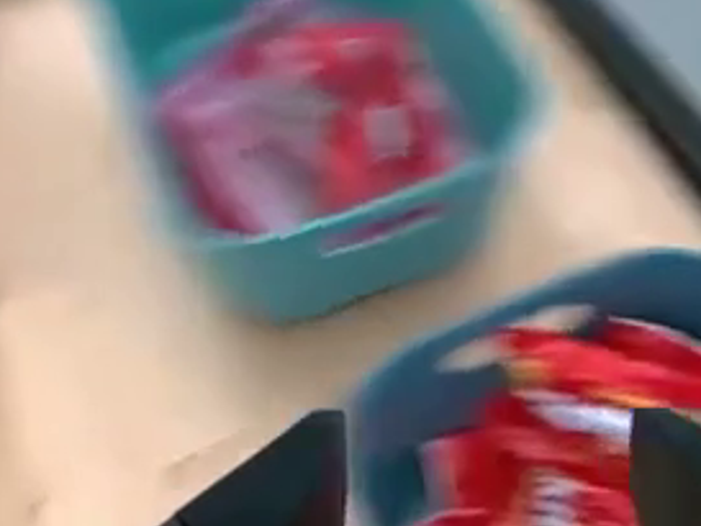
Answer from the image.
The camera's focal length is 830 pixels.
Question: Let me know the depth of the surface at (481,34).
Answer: About 12.9 inches.

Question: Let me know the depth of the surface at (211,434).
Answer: About 12.6 inches.

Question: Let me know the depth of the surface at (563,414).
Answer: About 9.9 inches.

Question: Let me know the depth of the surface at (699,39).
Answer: About 64.8 inches.

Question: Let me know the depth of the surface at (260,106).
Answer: About 14.8 inches.

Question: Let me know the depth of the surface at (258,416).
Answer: About 12.7 inches.

